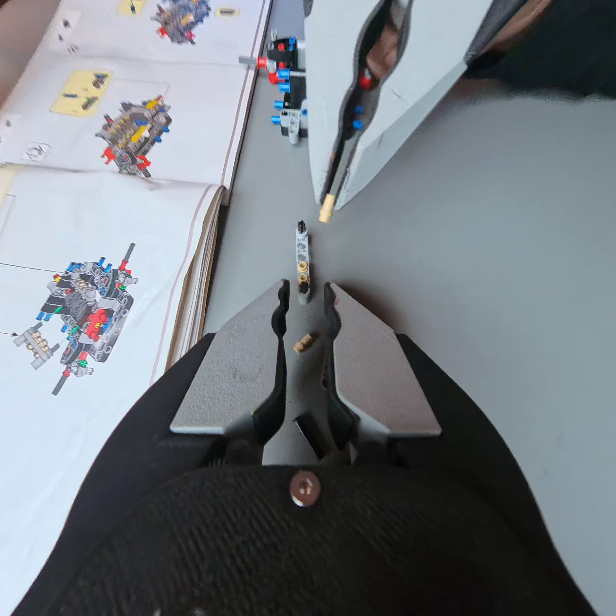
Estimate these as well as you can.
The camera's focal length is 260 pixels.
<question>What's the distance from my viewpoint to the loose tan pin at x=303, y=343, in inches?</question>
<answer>6.0</answer>
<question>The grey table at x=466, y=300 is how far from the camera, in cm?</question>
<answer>16.6</answer>
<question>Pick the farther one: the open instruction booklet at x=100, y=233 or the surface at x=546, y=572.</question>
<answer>open instruction booklet at x=100, y=233</answer>
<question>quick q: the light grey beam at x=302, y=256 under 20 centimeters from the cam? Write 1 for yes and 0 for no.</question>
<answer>1</answer>
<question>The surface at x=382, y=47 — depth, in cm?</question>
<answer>14.5</answer>
